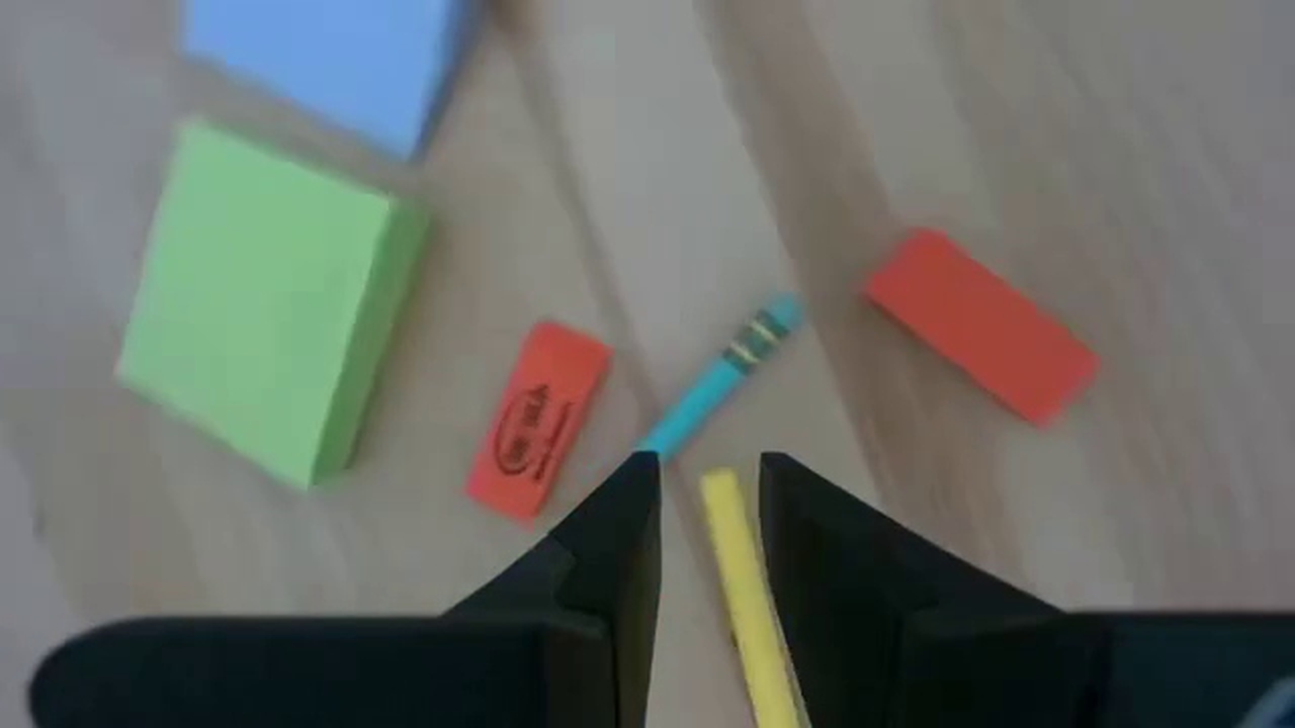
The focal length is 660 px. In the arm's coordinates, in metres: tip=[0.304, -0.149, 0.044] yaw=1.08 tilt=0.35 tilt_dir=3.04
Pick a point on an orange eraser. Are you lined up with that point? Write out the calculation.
Orange eraser: pixel (539, 417)
Where the gripper would land: (724, 443)
Offset right in the picture ≈ -0.045 m
Offset up in the picture ≈ 0.006 m
Picture right, in the arm's axes = (cos(yaw), sin(yaw)) = (cos(1.08), sin(1.08)) = (0.471, 0.882)
Picture up, in the arm's axes = (-sin(yaw), cos(yaw)) = (-0.882, 0.471)
Move = offset right × picture right + offset up × picture up = -0.045 × (0.471, 0.882) + 0.006 × (-0.882, 0.471) = (-0.026, -0.037) m
Goal = tip + move = (0.304, -0.149) + (-0.026, -0.037) = (0.278, -0.186) m
Distance to move = √((-0.026)² + (-0.037)²) = 0.045 m
Lined up (within 0.02 m)? 0.045 ≥ 0.02, so no
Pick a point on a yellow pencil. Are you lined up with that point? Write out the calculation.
Yellow pencil: pixel (747, 593)
Where the gripper would land: (724, 443)
Offset right in the picture ≈ 0.005 m
Offset up in the picture ≈ -0.035 m
Picture right, in the arm's axes = (cos(yaw), sin(yaw)) = (cos(1.08), sin(1.08)) = (0.471, 0.882)
Picture up, in the arm's axes = (-sin(yaw), cos(yaw)) = (-0.882, 0.471)
Move = offset right × picture right + offset up × picture up = 0.005 × (0.471, 0.882) + (-0.035) × (-0.882, 0.471) = (0.033, -0.012) m
Goal = tip + move = (0.304, -0.149) + (0.033, -0.012) = (0.337, -0.161) m
Distance to move = √(0.033² + (-0.012)²) = 0.035 m
Lined up (within 0.02 m)? 0.035 ≥ 0.02, so no
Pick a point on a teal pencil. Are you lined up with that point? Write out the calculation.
Teal pencil: pixel (721, 379)
Where the gripper would land: (724, 443)
Offset right in the picture ≈ -0.001 m
Offset up in the picture ≈ 0.017 m
Picture right, in the arm's axes = (cos(yaw), sin(yaw)) = (cos(1.08), sin(1.08)) = (0.471, 0.882)
Picture up, in the arm's axes = (-sin(yaw), cos(yaw)) = (-0.882, 0.471)
Move = offset right × picture right + offset up × picture up = -0.001 × (0.471, 0.882) + 0.017 × (-0.882, 0.471) = (-0.015, 0.007) m
Goal = tip + move = (0.304, -0.149) + (-0.015, 0.007) = (0.289, -0.142) m
Distance to move = √((-0.015)² + 0.007²) = 0.017 m
Lined up (within 0.02 m)? 0.017 < 0.02, so yes
